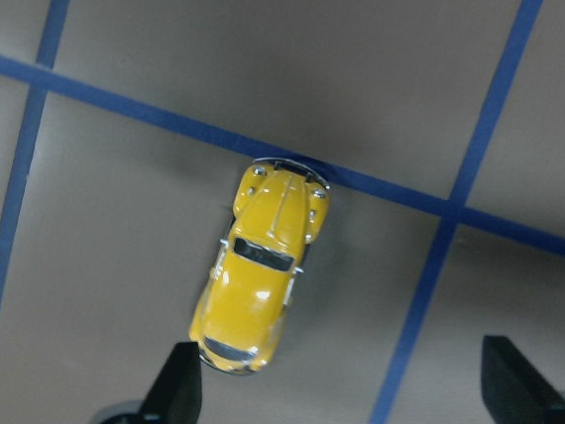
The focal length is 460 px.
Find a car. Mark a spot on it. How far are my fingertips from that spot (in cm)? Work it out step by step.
Where the fingertips would meet: pixel (336, 352), depth ≈ 16.0 cm
Car: pixel (282, 200), depth ≈ 21.5 cm
Ahead = object depth - fingertip depth = 21.5 - 16.0 = 5.5 cm
Right of the fingertips ≈ -2.2 cm
Down from the fingertips ≈ -5.1 cm
Distance = sqrt(ahead^2 + right^2 + down^2) = sqrt(5.5^2 + (-2.2)^2 + (-5.1)^2) = 7.8 cm
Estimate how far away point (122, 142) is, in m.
0.248
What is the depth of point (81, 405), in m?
0.274
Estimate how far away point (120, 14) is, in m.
0.238
